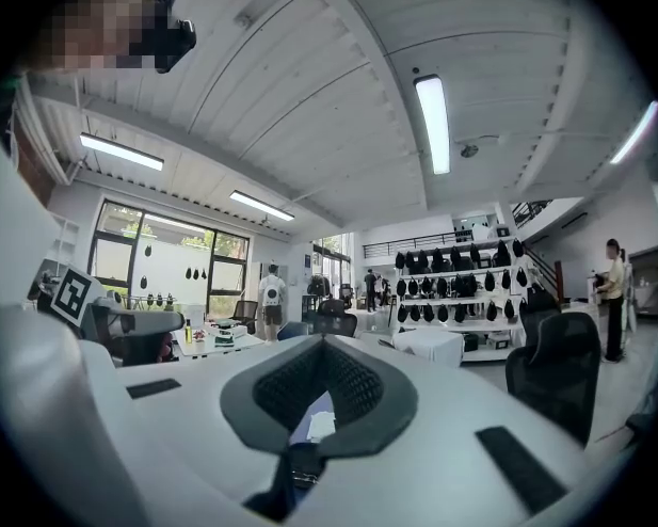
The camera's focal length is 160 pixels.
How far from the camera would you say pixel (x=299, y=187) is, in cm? 253.0 centimeters.
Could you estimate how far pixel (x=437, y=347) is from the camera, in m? 1.376 meters.
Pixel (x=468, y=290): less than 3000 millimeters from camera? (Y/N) Y.
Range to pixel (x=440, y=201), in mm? 2722 millimeters.
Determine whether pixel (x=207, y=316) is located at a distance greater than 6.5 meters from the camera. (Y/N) N.
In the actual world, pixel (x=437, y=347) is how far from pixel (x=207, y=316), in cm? 454.0 centimeters.
